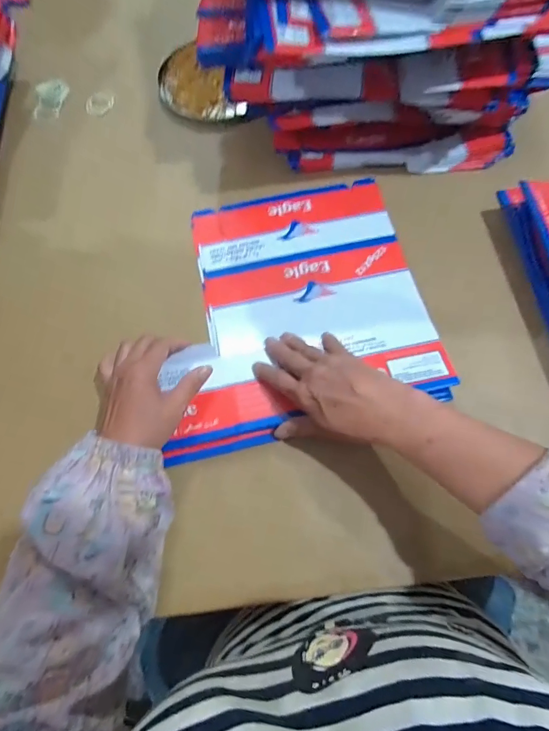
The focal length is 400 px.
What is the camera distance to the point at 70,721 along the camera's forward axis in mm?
267

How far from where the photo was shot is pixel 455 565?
13.97 inches

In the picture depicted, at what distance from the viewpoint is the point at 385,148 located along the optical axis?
1.732 ft

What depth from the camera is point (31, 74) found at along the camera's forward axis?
2.024 ft

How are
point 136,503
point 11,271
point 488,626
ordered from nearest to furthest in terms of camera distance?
point 136,503
point 488,626
point 11,271

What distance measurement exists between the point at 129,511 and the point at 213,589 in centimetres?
13.3

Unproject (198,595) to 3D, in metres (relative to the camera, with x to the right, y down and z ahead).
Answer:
(-0.072, 0.221, 0.377)

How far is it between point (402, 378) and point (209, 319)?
8.81 inches

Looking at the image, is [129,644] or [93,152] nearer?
[129,644]

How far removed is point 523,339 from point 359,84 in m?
0.337

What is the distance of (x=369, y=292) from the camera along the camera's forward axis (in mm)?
463

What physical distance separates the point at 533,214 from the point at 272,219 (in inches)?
11.66

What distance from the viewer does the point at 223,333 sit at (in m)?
0.448

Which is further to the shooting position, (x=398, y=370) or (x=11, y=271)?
(x=11, y=271)

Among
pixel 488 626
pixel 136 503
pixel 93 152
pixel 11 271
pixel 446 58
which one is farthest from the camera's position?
pixel 93 152

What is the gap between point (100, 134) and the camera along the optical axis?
0.557 meters

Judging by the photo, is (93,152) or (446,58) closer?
(446,58)

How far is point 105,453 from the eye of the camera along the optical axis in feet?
1.091

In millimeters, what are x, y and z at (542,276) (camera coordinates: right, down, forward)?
(298, -99, 439)

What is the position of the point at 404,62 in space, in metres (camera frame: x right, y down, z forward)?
(0.140, -0.324, 0.429)

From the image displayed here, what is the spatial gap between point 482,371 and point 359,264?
0.202m

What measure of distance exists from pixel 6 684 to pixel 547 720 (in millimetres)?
326

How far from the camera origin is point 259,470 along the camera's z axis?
40.8cm
